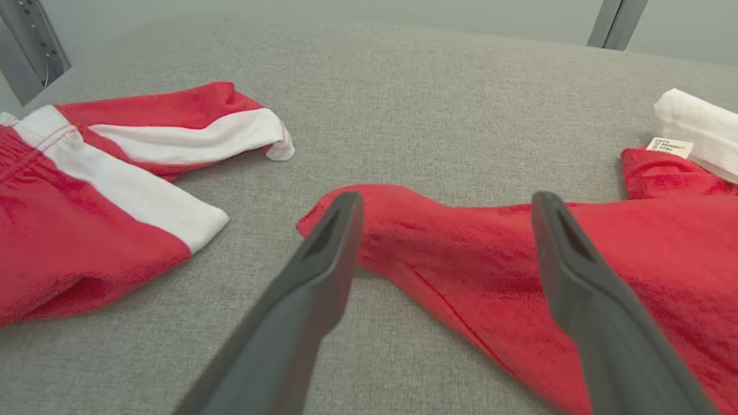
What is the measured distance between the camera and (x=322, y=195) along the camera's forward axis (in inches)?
10.00

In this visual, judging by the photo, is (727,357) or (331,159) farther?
(331,159)

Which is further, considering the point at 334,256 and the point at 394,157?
the point at 394,157

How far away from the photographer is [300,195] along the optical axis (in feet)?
0.834

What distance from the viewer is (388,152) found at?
0.910ft

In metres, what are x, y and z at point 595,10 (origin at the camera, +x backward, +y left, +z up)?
(-0.653, -0.381, 0.334)

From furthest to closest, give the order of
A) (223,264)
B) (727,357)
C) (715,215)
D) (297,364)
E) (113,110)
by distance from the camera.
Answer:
(113,110)
(223,264)
(715,215)
(727,357)
(297,364)

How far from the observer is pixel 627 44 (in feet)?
2.257

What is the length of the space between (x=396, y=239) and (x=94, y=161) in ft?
0.524

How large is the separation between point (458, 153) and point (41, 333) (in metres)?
0.234

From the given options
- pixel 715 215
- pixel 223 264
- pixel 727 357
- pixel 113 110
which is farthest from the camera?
pixel 113 110

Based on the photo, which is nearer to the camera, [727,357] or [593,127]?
[727,357]

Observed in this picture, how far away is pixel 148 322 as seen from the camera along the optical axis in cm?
20.7

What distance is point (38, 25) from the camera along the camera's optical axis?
0.796 m

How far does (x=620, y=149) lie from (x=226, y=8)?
27.00 inches

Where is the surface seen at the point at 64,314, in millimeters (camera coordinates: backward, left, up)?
(-207, 135, -47)

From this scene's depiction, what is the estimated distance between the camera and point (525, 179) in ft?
0.856

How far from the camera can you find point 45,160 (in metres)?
0.213

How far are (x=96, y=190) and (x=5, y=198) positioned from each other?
34 mm

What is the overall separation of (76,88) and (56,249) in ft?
0.734

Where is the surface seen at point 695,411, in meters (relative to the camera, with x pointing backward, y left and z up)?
(-0.053, -0.044, -0.028)

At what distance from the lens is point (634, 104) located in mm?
325

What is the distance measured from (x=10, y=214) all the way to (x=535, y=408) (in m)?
0.237
